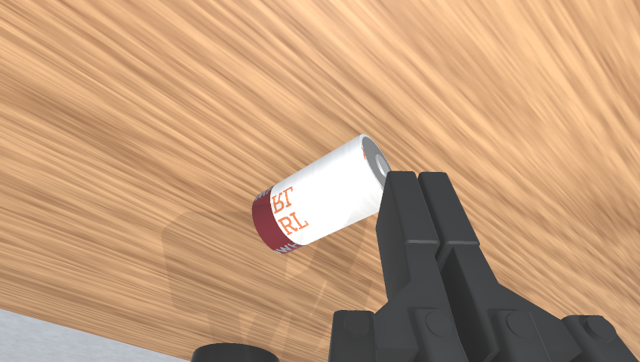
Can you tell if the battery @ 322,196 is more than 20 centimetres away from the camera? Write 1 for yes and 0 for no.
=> 0
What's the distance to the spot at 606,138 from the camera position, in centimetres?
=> 14.3 centimetres
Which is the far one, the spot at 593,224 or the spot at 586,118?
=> the spot at 593,224
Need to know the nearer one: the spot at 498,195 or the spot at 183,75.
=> the spot at 183,75
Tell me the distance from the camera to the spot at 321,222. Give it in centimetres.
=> 13.6 centimetres
